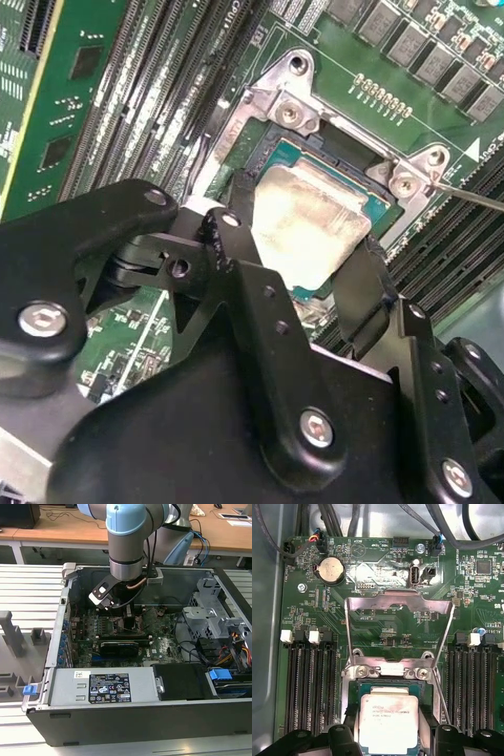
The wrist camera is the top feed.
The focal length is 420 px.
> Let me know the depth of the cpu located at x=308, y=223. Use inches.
around 5.7 in
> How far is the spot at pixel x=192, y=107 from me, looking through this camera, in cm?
around 13.3 cm
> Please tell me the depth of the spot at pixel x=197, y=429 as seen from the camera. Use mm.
around 61 mm
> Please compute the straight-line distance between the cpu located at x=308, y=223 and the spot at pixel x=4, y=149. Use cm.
around 10.8 cm
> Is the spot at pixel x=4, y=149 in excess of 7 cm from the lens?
yes
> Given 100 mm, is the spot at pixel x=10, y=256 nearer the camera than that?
yes
